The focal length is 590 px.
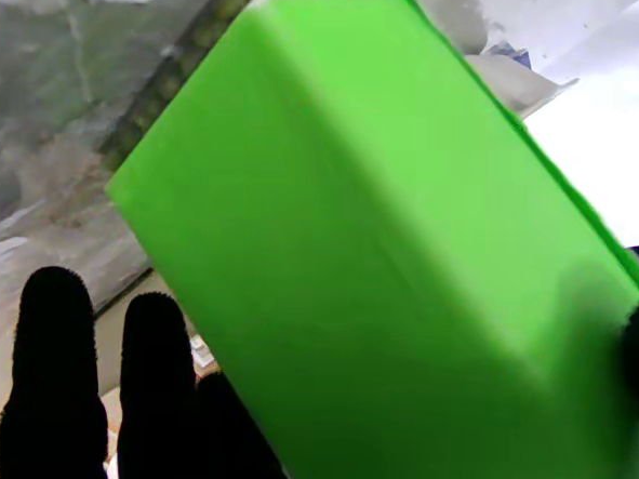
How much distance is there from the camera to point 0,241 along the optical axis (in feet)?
0.427

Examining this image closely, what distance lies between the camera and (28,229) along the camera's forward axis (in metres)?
0.136

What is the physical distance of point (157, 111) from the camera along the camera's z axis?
12.6 cm

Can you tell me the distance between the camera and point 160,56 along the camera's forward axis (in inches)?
4.09

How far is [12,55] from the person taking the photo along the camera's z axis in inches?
2.89

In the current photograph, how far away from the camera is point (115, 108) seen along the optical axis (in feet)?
0.359

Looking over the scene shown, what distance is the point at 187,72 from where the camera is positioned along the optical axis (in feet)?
0.386

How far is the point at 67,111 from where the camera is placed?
0.098m

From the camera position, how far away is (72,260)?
189mm
